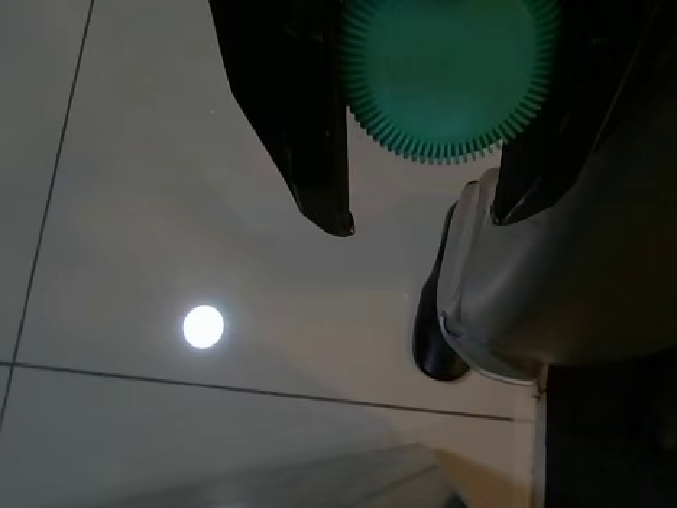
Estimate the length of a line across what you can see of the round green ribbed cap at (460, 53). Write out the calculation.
Real span ≈ 2.8 cm
Edges: (340, 53), (553, 53)
Span in pixels = 553 − 340 = 213 px
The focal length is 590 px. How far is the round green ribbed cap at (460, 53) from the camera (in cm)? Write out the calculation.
Depth = focal length × real span / span in pixels = 590 × 2.8 / 213 = 7.8 cm
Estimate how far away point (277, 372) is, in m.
0.629
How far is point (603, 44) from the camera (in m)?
0.073
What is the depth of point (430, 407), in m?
0.634
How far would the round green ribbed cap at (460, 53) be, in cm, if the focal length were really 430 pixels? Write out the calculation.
Depth = focal length × real span / span in pixels = 430 × 2.8 / 213 = 5.7 cm
